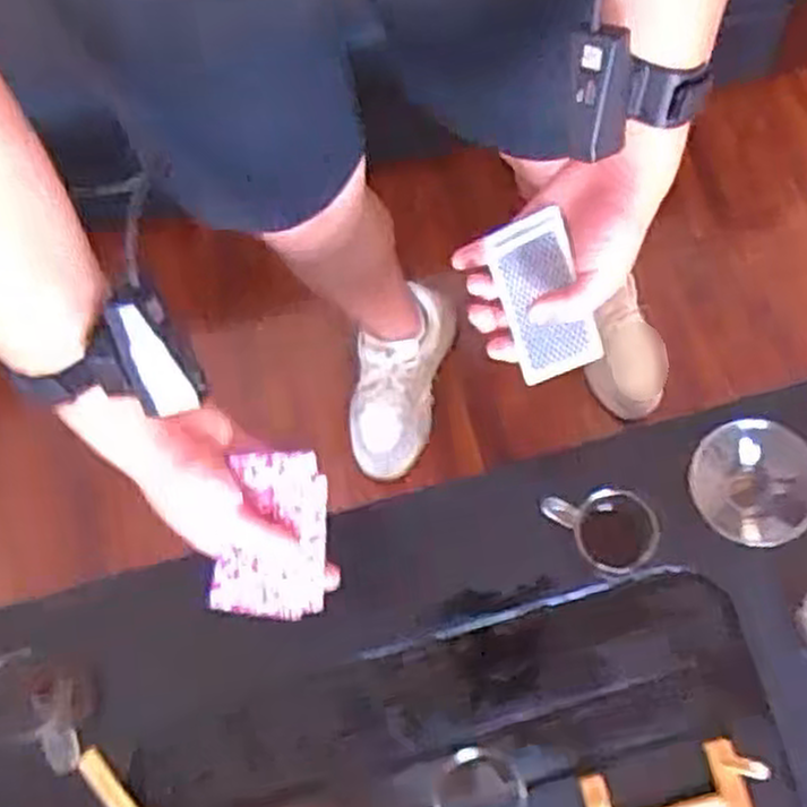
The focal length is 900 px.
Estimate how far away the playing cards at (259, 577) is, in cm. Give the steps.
Endpoints: (269, 451), (269, 619)
Real span ≈ 10.7 cm
Apparent span = 619 - 451 = 168 px
Depth = focal length · real span / apparent span = 900 · 10.7 / 168 = 57.3 cm
